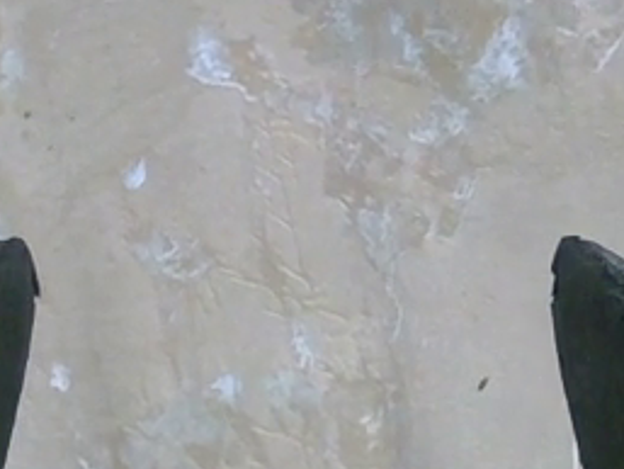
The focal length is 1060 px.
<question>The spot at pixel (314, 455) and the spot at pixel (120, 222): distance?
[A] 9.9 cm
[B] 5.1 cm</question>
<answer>[A]</answer>
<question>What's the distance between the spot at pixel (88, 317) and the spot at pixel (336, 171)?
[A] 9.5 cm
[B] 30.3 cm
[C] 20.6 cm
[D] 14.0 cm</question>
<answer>[A]</answer>
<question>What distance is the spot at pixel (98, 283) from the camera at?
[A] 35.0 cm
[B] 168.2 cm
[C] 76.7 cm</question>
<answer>[A]</answer>
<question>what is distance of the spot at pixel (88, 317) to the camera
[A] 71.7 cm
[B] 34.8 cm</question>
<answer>[B]</answer>
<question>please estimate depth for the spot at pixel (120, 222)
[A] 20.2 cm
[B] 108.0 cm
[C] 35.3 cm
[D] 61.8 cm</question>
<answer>[C]</answer>
